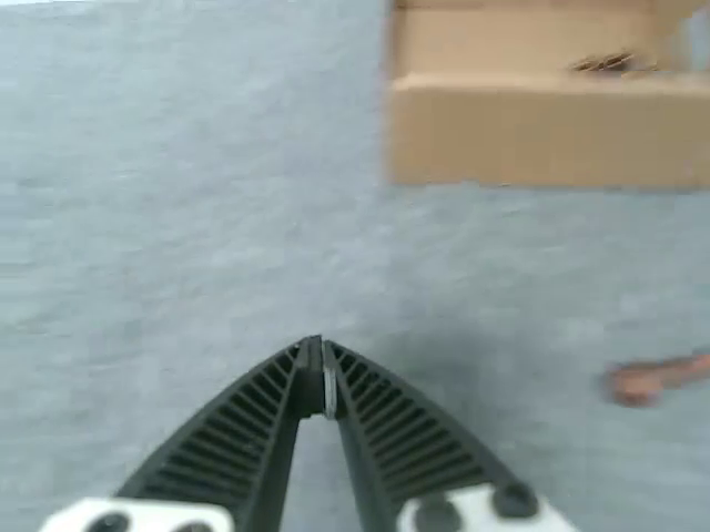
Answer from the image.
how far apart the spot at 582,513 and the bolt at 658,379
Just about 6.6 cm.
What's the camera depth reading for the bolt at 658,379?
Approximately 21.1 cm.
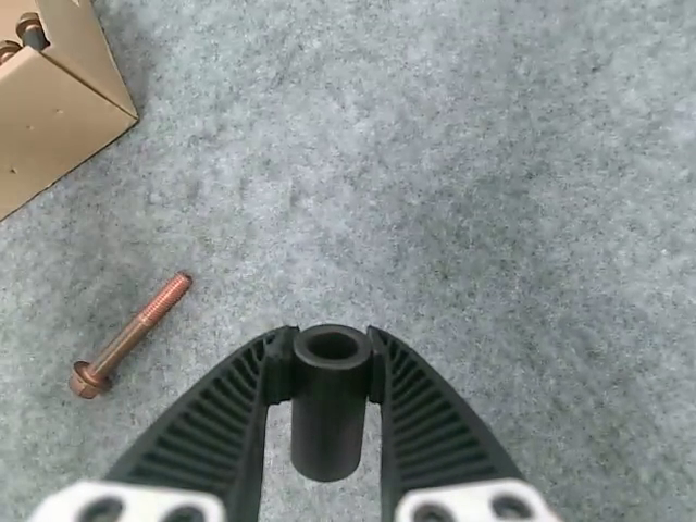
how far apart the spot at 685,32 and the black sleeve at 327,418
Just about 21.6 cm.
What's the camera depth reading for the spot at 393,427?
Approximately 9.5 cm.
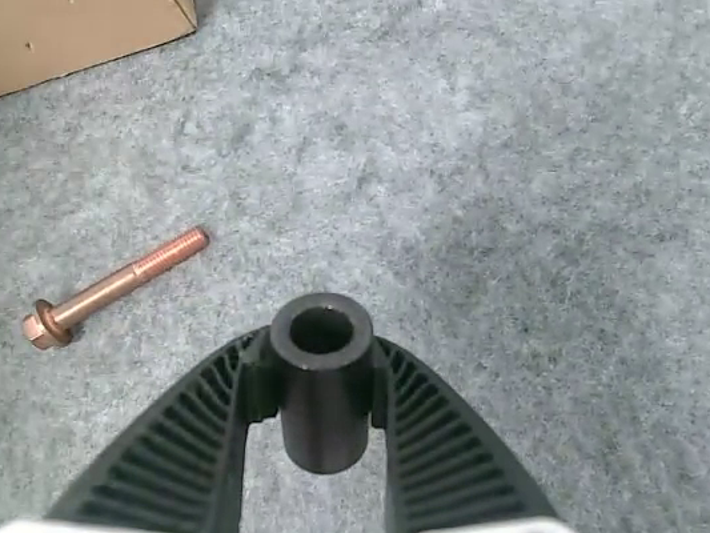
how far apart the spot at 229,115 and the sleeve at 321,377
Just about 17.1 cm.
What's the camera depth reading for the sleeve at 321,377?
Approximately 11.3 cm.
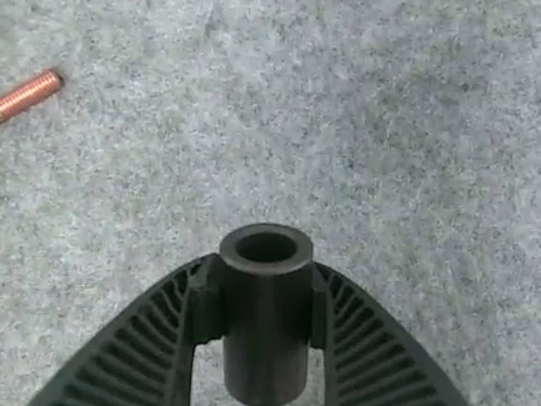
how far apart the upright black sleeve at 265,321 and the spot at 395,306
Just about 11.6 cm.
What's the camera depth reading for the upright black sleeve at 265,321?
Approximately 12.2 cm.
